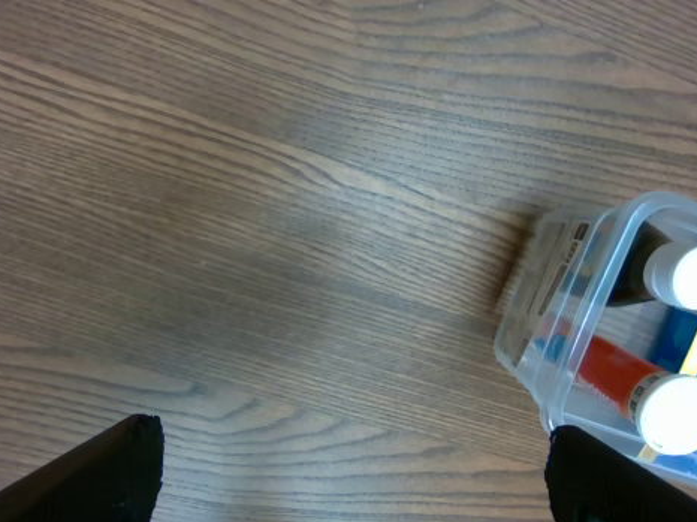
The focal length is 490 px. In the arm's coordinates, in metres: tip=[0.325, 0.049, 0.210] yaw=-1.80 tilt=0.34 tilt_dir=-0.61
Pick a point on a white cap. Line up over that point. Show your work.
White cap: pixel (688, 269)
Spot straight below the gripper: (306, 275)
Gap right in the picture ≈ 0.163 m
Gap up in the picture ≈ 0.018 m
Picture right, in the arm's axes = (cos(yaw), sin(yaw)) = (cos(-1.80), sin(-1.80)) = (-0.227, -0.974)
Picture up, in the arm's axes = (-sin(yaw), cos(yaw)) = (0.974, -0.227)
Move = gap right × picture right + gap up × picture up = 0.163 × (-0.227, -0.974) + 0.018 × (0.974, -0.227) = (-0.019, -0.163) m
Goal = tip + move = (0.325, 0.049) + (-0.019, -0.163) = (0.306, -0.114) m
Distance to move = √((-0.019)² + (-0.163)²) = 0.164 m
Lined up before moving (within 0.02 m)? 0.164 ≥ 0.02, so no
